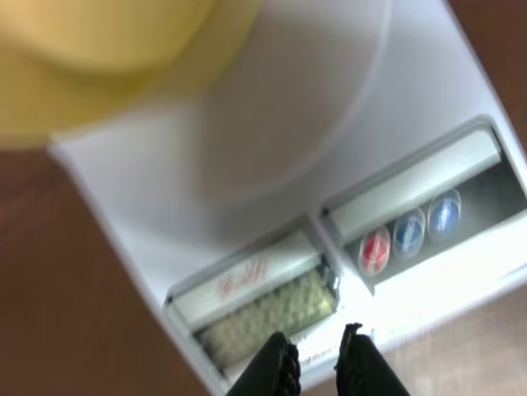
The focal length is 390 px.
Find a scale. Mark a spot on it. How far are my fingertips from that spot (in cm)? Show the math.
Where the fingertips would meet: at (315, 358), depth ≈ 9.5 cm
Scale: at (314, 200), depth ≈ 14.5 cm
Forward = object depth − fingertip depth = 14.5 − 9.5 = 5.0 cm
Right of the fingertips ≈ -0.1 cm
Down from the fingertips ≈ -4.0 cm
Distance = √(forward² + right² + down²) = √(5.0² + (-0.1)² + (-4.0)²) = 6.4 cm
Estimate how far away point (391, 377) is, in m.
0.071
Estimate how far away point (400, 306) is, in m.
0.153
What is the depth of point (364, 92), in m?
0.134
